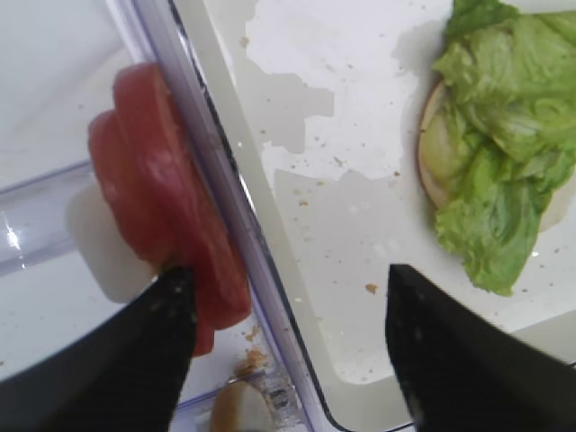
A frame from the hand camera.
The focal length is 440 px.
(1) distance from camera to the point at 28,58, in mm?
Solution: roughly 162mm
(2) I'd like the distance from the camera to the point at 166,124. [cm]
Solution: roughly 12.3cm
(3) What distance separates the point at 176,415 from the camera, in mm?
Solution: roughly 237mm
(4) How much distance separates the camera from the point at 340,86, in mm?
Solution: roughly 181mm
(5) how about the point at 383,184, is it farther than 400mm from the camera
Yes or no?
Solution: no
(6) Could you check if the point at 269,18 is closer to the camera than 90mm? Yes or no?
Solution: no
